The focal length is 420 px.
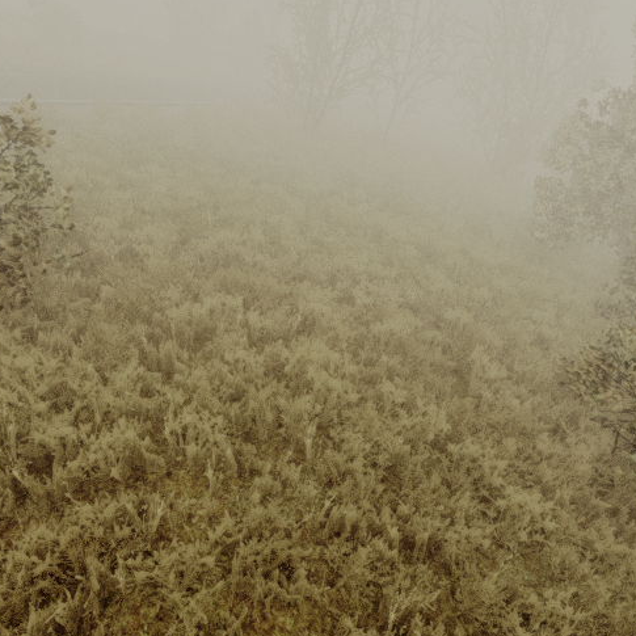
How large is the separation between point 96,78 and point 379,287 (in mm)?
21392

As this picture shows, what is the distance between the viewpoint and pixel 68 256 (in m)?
6.27

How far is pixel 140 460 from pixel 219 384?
133 cm

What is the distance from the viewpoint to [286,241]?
26.7ft

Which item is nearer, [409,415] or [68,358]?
[68,358]

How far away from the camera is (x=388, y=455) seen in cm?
401

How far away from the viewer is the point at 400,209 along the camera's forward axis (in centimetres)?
1229

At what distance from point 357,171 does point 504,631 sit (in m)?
14.9

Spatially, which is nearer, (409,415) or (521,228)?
(409,415)

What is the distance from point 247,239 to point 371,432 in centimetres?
521

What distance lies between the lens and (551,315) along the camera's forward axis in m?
8.18

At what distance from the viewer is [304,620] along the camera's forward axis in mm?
2959

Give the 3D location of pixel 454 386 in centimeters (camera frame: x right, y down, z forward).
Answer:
(197, 100, 600)

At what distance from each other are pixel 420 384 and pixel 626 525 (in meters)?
2.47

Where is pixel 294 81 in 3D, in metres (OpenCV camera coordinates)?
(-1.01, -9.98, 18.76)

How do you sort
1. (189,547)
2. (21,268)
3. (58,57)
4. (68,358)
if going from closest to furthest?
1. (189,547)
2. (68,358)
3. (21,268)
4. (58,57)

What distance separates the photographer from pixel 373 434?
4.16 meters

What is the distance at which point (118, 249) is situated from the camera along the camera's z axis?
6873 millimetres

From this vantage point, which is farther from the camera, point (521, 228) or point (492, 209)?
point (492, 209)

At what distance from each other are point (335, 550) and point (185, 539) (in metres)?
1.23

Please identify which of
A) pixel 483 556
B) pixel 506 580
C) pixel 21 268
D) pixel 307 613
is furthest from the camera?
pixel 21 268
